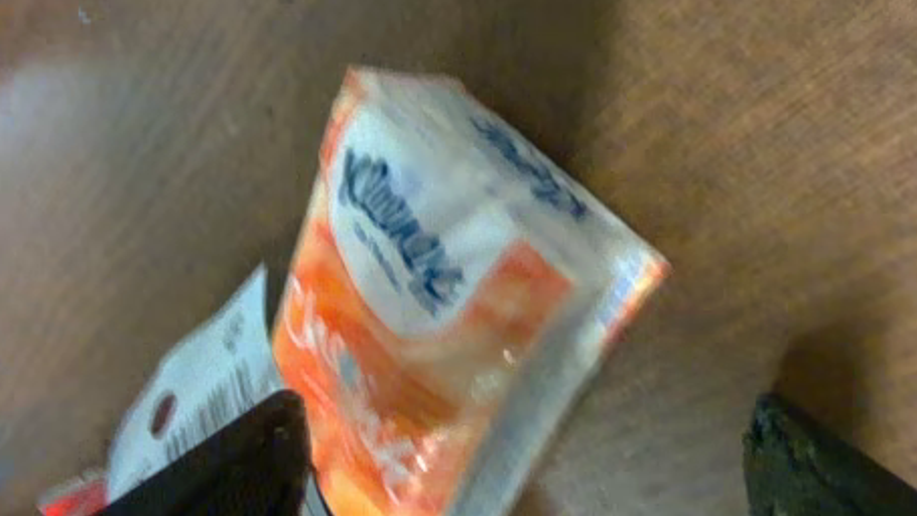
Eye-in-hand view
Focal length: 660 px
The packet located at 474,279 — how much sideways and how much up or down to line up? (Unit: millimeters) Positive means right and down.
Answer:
-6, -24
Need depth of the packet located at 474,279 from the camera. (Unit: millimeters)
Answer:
86
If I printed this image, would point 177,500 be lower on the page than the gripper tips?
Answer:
yes
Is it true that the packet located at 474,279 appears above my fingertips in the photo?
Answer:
yes
